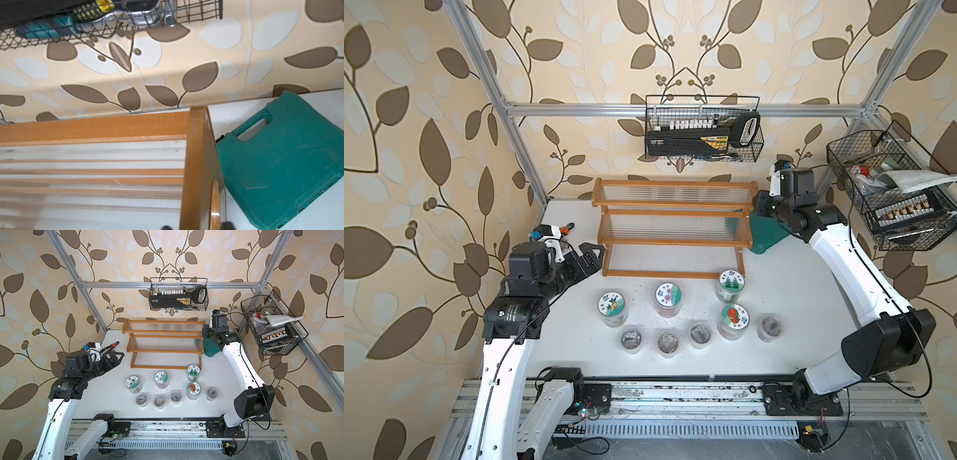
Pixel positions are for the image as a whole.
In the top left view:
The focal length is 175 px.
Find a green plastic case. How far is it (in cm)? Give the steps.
Pixel: (287, 158)
Edge pixels: (232, 197), (328, 120)
Span in pixels = √((328 - 232)² + (197 - 120)²) = 123 px
Actual span ≈ 24.0 cm
Distance from the camera = focal length · actual span / span in pixels = 175 · 24.0 / 123 = 34.1 cm
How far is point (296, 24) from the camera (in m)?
0.31
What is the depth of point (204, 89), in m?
0.45
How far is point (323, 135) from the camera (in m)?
0.34
